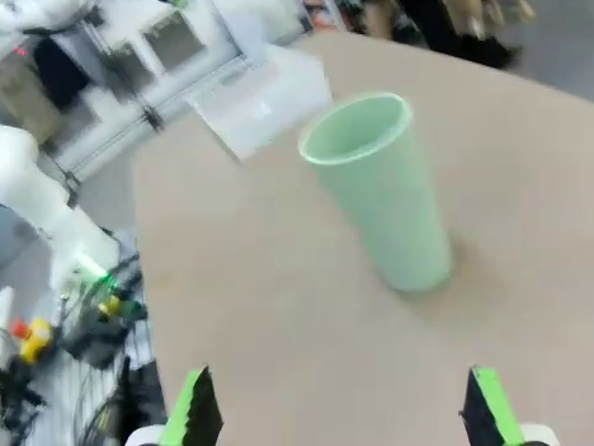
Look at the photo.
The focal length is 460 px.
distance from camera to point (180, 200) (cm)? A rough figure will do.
The depth is 76 cm.
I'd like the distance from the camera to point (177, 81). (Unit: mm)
3993 mm or so.
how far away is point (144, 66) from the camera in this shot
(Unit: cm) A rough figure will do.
It's about 378 cm away.
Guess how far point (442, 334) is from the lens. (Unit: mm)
356 mm, roughly.
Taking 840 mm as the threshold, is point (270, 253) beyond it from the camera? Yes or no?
no
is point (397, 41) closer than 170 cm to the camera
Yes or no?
no
